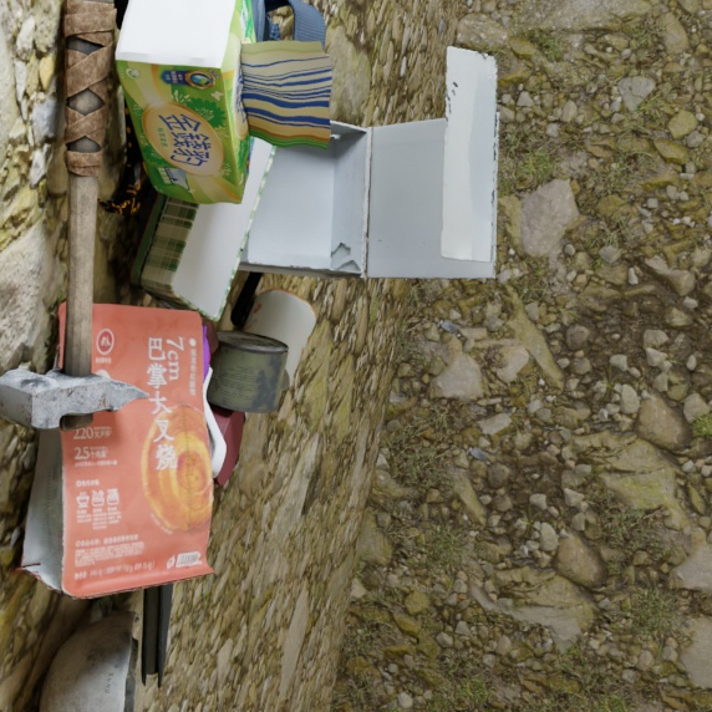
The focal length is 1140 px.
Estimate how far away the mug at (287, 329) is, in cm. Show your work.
Edges: (315, 314), (287, 385)
Actual size ~ 9.5 cm
Size in pixels = sqrt((315 - 287)**2 + (385 - 314)**2) = 76 px
Distance = focal length * actual size / size in pixels = 1140 * 9.5 / 76 = 142.5 cm
